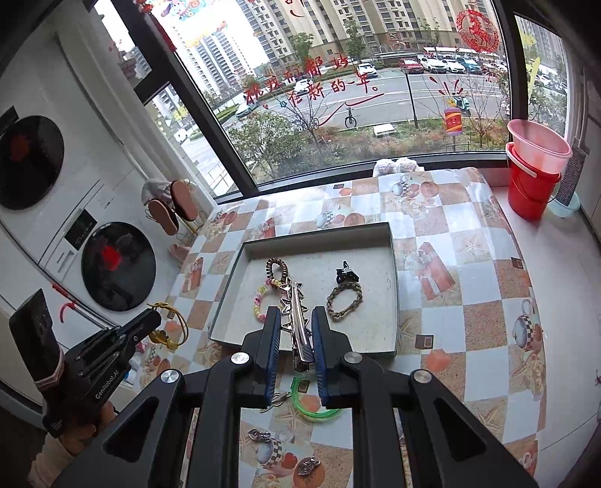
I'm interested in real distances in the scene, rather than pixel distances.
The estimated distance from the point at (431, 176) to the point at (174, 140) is 140.9 centimetres.
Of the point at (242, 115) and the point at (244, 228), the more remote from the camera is the point at (242, 115).
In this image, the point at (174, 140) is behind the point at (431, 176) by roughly 76.2 centimetres.
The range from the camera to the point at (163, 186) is 110.3 centimetres.
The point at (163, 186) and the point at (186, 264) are 81.6 centimetres apart.
